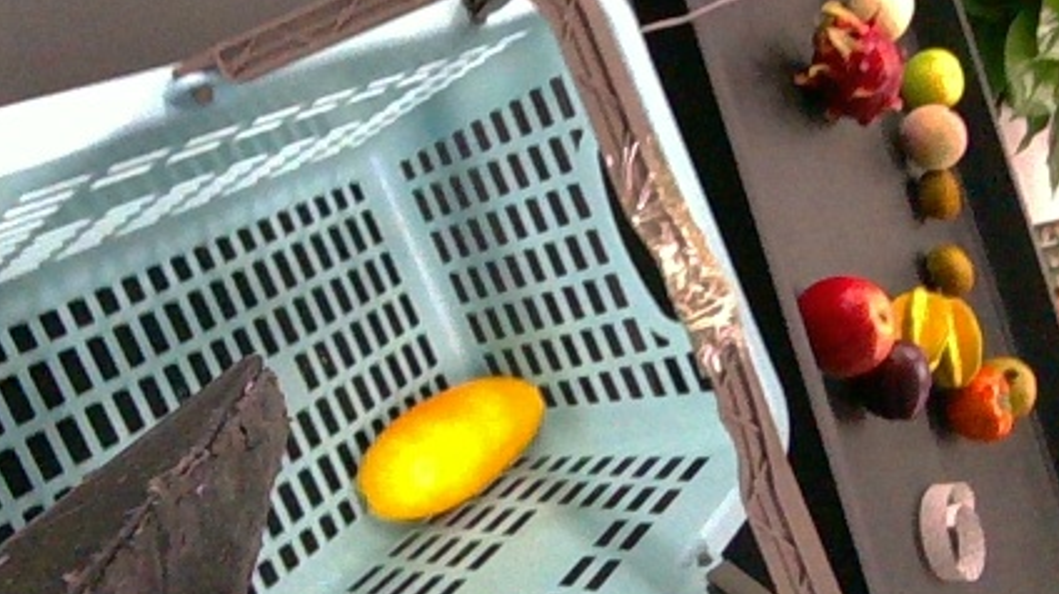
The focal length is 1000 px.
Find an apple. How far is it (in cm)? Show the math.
Pixel: (847, 313)
Edge pixels: (838, 277), (862, 371)
Apparent size = √((862 − 838)² + (371 − 277)²) = 97 px
Real size ≈ 9.3 cm
Depth = focal length × real size / apparent size = 1000 × 9.3 / 97 = 95.9 cm
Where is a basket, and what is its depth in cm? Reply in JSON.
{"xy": [360, 198], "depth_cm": 62.1}
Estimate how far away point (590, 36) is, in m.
0.29
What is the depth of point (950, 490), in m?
1.12
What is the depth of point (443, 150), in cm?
60.5
